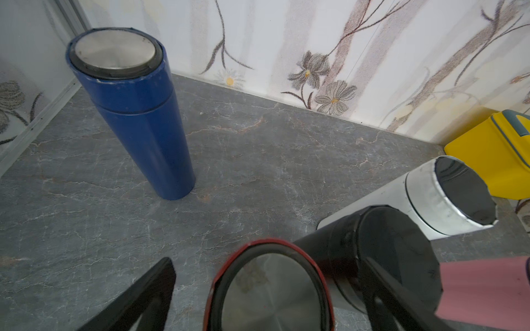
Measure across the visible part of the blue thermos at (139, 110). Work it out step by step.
Actual size ≈ 6.1 cm
Edges: (111, 128), (174, 88)
Apparent size = √((174 - 111)² + (128 - 88)²) = 75 px
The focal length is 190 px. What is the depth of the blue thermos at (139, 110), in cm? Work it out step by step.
Depth = focal length · actual size / apparent size = 190 · 6.1 / 75 = 15.5 cm
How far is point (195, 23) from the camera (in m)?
0.378
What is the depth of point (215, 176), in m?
0.338
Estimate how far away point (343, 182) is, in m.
0.412
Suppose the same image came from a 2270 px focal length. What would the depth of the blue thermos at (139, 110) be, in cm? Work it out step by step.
Depth = focal length · actual size / apparent size = 2270 · 6.1 / 75 = 184.6 cm
